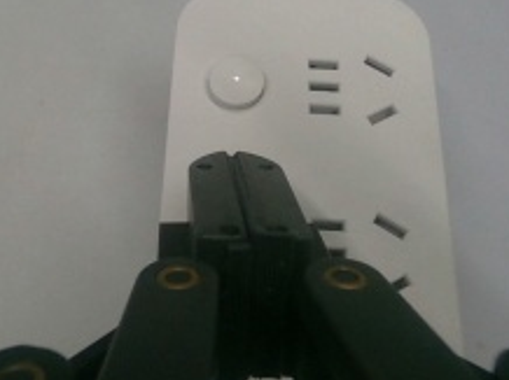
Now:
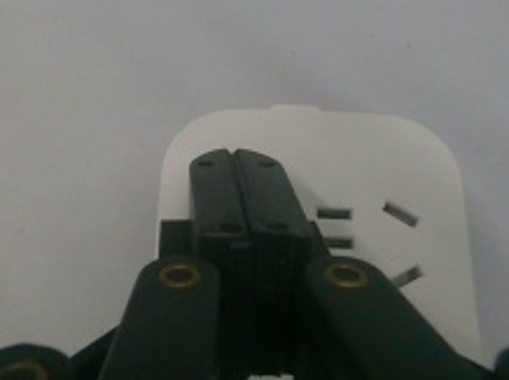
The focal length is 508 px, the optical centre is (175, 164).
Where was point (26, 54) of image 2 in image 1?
out of view
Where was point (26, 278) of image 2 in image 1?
[45, 143]
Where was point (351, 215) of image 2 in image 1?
[337, 68]
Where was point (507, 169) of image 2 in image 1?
[470, 68]
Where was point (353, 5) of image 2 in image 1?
out of view
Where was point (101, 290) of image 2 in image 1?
[113, 155]
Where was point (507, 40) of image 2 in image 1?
out of view
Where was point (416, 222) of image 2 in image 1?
[391, 75]
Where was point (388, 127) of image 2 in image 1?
[370, 1]
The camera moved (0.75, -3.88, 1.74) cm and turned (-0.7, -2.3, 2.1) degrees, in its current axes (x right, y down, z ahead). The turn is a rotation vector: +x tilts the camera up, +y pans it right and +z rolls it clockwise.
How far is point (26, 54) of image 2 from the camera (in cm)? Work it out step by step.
Match in image 1: out of view, so can't triangulate
Estimated depth ≈ 16.4 cm
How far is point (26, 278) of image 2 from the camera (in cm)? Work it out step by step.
Match in image 1: (45, 143)
Lens distortion: small
Corrected for the turn = (45, 143) rotated by (0.7, 2.3, -2.1) degrees = (66, 141)
Parallax in y = 141 - 278 = -137 px
Pixels from centre = 141 - 164 = -23 px
Depth = (focal length · move down - pixels from centre · move ahead) / parallax = (508 · (-3.88) - (-23) · 1.74) / (-137) = (-1971.04 - (-40.02)) / (-137) = -1931.02 / (-137) = 14.1 cm
